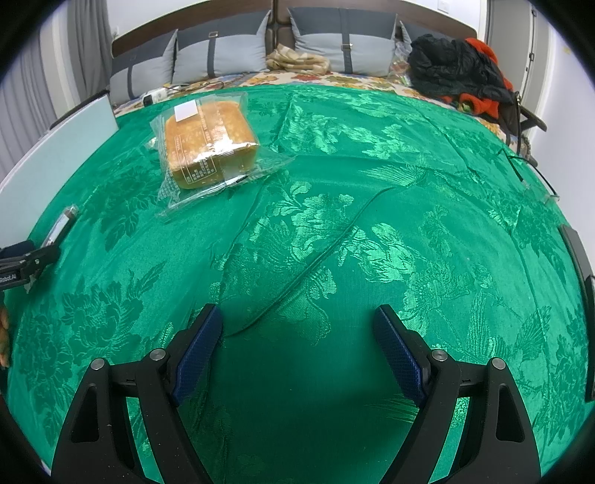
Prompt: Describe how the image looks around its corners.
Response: The corners are darkened, with a curved dark border around the view.

Prompt: Which object, the spot at column 330, row 303 or the cake at column 208, row 145, has more distance to the camera? Reply in plain English.
Response: Of the spot at column 330, row 303 and the cake at column 208, row 145, the more remote from the camera is the cake at column 208, row 145.

Prompt: Find the depth of the spot at column 319, row 317. Reply in plain English.
Response: The spot at column 319, row 317 has a depth from the camera of 11.4 centimeters.

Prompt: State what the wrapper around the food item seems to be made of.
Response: Clear plastic

Prompt: If I'm looking through this camera, how far away is the spot at column 336, row 397? Reply in plain English.
Response: From the lens, the spot at column 336, row 397 is about 8.8 centimeters away.

Prompt: Distance of the spot at column 232, row 150 relative to the cake at column 208, row 145? Reply in plain English.
Response: Going straight from the cake at column 208, row 145 to the spot at column 232, row 150 covers 1.8 centimeters.

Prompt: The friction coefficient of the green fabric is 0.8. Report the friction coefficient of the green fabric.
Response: 0.8

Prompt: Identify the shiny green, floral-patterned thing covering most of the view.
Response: It is a green fabric cover with a floral pattern.

